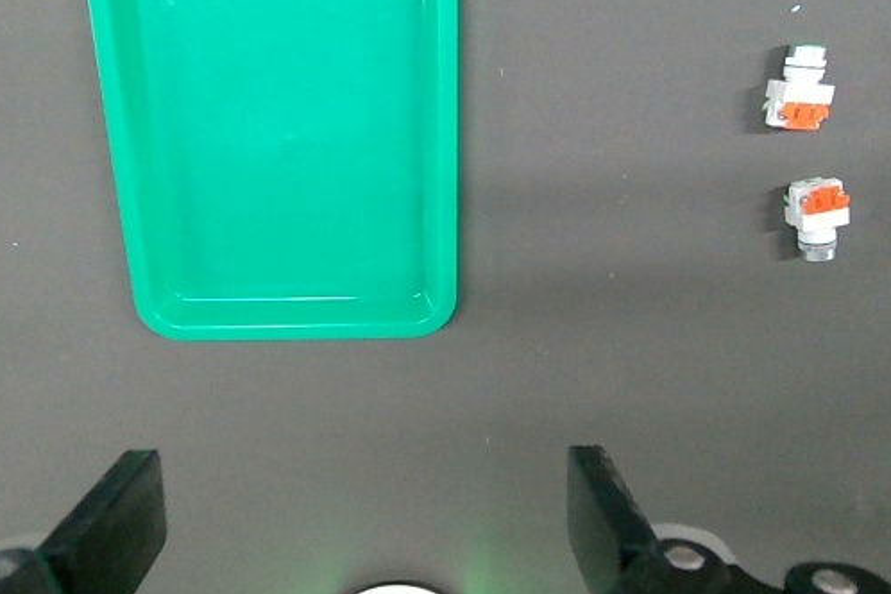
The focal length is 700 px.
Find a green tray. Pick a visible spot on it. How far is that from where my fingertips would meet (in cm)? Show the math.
Where the fingertips would meet: at (368, 493), depth ≈ 16.4 cm
Green tray: at (276, 40), depth ≈ 53.0 cm
Forward = object depth − fingertip depth = 53.0 − 16.4 = 36.6 cm
Right of the fingertips ≈ -9.3 cm
Down from the fingertips ≈ -20.8 cm
Distance = √(forward² + right² + down²) = √(36.6² + (-9.3)² + (-20.8)²) = 43.1 cm
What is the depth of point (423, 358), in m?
0.616
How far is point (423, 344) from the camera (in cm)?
61.2
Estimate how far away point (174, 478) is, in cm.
65.6
